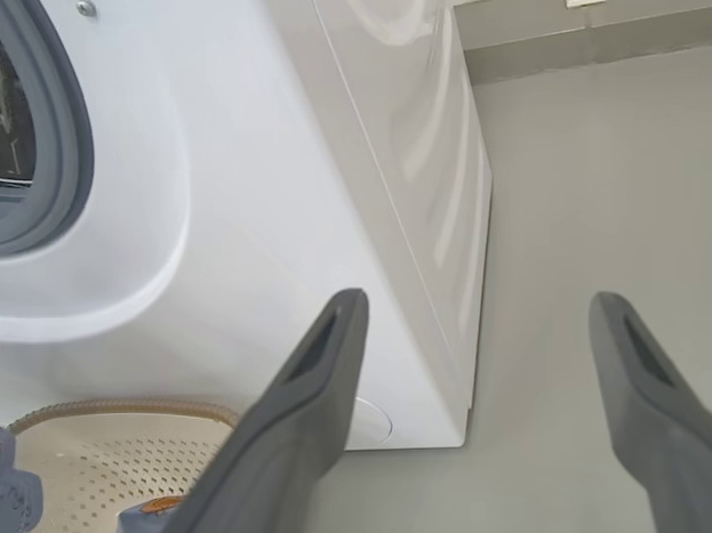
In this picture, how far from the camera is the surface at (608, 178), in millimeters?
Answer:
705 mm
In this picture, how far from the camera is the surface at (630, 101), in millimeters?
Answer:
817 mm
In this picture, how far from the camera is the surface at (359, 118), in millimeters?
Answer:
335 mm
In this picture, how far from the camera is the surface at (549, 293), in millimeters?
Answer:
610 mm
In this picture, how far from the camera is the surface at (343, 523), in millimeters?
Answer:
522 mm
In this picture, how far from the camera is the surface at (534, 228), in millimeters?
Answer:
688 mm
